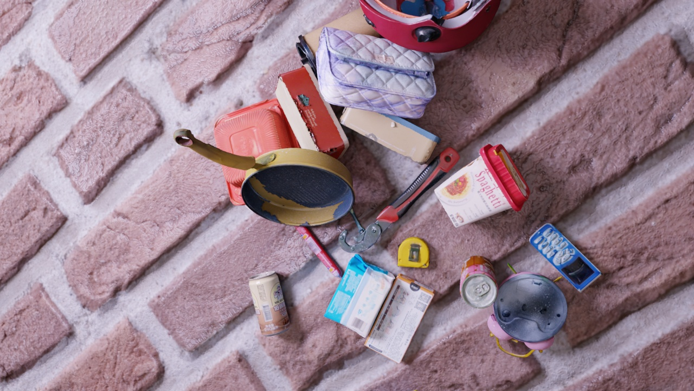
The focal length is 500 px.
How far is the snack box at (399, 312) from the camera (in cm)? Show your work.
Opposite edges: (417, 282), (381, 354)
Physical size ≈ 15.1 cm
Apparent size = √((417 − 381)² + (354 − 282)²) = 80 px
Distance = focal length × physical size / apparent size = 500 × 15.1 / 80 = 94.4 cm
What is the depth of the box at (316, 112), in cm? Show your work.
Opposite edges: (291, 70), (336, 158)
Physical size ≈ 17.4 cm
Apparent size = √((336 − 291)² + (158 − 70)²) = 99 px
Distance = focal length × physical size / apparent size = 500 × 17.4 / 99 = 87.9 cm
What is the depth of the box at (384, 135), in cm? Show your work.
Opposite edges: (345, 107), (432, 152)
Physical size ≈ 17.2 cm
Apparent size = √((432 − 345)² + (152 − 107)²) = 98 px
Distance = focal length × physical size / apparent size = 500 × 17.2 / 98 = 87.8 cm
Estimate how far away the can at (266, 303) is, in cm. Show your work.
Opposite edges: (261, 273), (277, 334)
Physical size ≈ 12.3 cm
Apparent size = √((277 − 261)² + (334 − 273)²) = 63 px
Distance = focal length × physical size / apparent size = 500 × 12.3 / 63 = 97.6 cm
